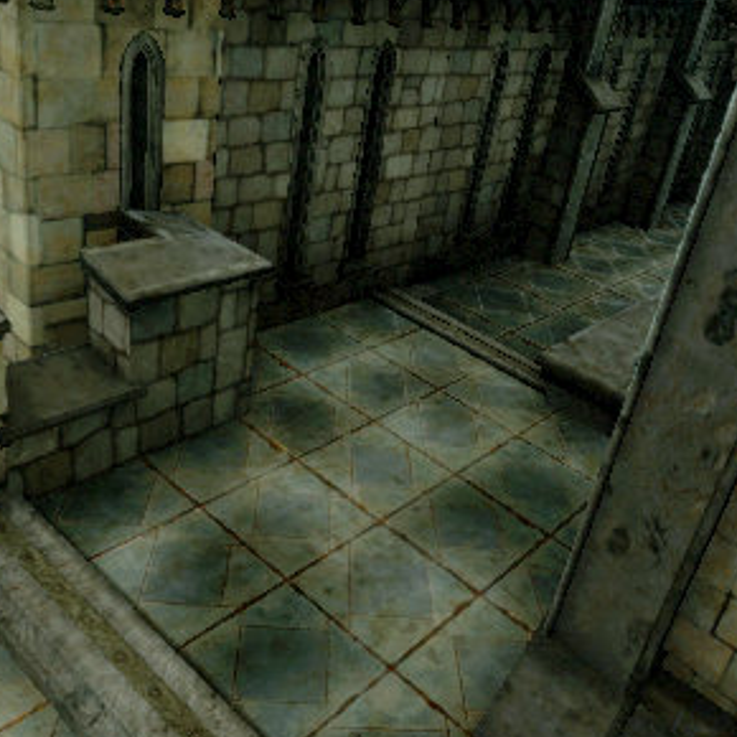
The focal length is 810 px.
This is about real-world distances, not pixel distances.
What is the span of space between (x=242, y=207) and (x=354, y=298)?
235cm

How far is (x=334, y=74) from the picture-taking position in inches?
316

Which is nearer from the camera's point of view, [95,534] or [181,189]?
[95,534]

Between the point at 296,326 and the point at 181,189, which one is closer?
the point at 181,189

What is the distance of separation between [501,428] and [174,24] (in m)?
4.63

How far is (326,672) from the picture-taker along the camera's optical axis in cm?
525

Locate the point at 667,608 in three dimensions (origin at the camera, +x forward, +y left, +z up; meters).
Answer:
(4.32, -1.63, -1.29)

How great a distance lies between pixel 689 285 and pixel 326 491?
3816 mm

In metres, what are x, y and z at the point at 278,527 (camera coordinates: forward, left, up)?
(6.33, 0.67, -1.20)

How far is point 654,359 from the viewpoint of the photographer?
3978mm

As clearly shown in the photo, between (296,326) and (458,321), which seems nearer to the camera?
(296,326)

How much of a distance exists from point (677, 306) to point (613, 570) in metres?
1.60

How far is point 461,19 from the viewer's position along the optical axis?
893 centimetres

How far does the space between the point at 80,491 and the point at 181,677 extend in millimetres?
1994

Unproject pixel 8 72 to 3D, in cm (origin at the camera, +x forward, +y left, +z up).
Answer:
(600, 256, 214)

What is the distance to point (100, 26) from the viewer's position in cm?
617

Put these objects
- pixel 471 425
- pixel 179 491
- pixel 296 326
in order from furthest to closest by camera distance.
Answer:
pixel 296 326
pixel 471 425
pixel 179 491

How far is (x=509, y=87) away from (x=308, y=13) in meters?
3.76

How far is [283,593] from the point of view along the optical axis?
5763 mm

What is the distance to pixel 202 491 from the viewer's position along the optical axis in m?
6.56

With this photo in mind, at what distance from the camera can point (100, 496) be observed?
20.8 feet

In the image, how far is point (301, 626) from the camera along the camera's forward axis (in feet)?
18.2

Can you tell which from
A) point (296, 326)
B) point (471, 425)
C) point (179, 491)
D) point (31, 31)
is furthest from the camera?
point (296, 326)
